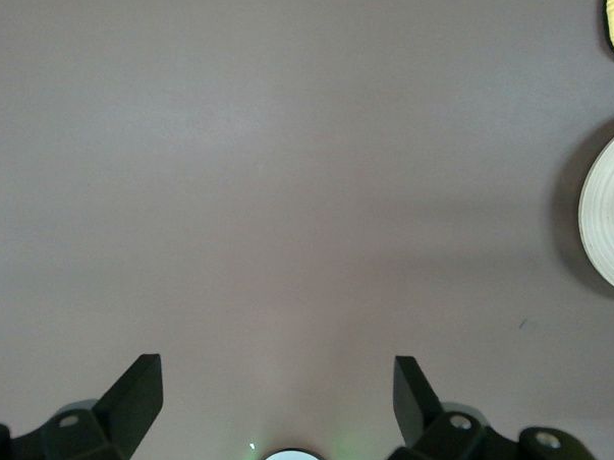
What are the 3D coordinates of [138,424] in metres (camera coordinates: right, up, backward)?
(-0.056, -0.065, -0.131)

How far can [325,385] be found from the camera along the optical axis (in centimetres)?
68.8

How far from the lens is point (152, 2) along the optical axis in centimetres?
58.7

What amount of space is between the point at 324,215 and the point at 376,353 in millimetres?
254

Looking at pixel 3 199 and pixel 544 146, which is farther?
pixel 3 199

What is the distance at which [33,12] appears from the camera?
59.9cm

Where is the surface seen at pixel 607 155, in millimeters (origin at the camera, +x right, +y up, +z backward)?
(431, 107, -566)

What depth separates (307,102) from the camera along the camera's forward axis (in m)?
0.600

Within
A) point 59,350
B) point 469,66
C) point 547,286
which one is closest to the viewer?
point 469,66

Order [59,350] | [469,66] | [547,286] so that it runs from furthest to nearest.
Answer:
[59,350] → [547,286] → [469,66]

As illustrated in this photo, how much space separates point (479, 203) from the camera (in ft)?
2.018

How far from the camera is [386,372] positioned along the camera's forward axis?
2.220ft

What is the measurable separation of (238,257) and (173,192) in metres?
0.150

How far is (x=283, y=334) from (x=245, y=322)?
0.222ft

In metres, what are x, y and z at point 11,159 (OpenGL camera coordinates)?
(-0.490, 0.118, -0.644)

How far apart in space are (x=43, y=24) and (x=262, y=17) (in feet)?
1.123

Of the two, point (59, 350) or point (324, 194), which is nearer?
point (324, 194)

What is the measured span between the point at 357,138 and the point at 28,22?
1.777 feet

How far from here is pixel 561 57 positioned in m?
0.571

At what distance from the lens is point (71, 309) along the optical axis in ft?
2.258

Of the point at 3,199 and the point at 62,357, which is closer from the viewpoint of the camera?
the point at 3,199

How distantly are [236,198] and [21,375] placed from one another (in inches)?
20.90

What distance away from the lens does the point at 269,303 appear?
0.665 meters
